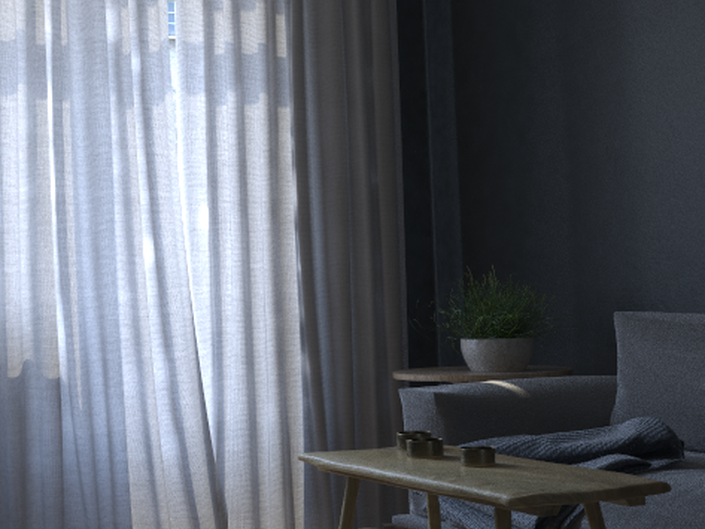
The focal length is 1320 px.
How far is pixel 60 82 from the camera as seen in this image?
4.46 metres

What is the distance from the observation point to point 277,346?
4878 mm

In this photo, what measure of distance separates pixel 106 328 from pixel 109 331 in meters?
0.01

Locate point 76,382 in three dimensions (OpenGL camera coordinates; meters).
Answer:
(-0.93, -0.40, -4.44)

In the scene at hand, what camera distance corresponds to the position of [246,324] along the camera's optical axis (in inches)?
189

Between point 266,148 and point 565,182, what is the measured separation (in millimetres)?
1088

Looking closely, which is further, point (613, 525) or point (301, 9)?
point (301, 9)

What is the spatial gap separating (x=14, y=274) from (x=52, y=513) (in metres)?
0.81

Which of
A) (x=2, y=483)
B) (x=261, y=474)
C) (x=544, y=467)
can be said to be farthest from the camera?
(x=261, y=474)

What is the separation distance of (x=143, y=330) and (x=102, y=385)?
0.24 m

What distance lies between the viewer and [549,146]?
4798mm

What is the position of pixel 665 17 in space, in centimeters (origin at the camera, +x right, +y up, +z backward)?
(99, 79, -428)

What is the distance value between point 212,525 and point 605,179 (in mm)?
1798

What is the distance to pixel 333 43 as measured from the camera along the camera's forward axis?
197 inches

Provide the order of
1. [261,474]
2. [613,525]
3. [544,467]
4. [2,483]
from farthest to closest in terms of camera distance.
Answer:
[261,474], [2,483], [613,525], [544,467]

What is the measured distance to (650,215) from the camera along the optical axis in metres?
4.36

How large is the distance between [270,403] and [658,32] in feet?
6.13

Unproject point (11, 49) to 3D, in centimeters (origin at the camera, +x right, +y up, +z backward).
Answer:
(-116, 73, -439)

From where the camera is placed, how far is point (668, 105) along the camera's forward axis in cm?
428

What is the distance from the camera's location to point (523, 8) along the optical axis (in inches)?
193

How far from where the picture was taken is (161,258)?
15.1 feet

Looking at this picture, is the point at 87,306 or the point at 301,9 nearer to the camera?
the point at 87,306

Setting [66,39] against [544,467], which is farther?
[66,39]
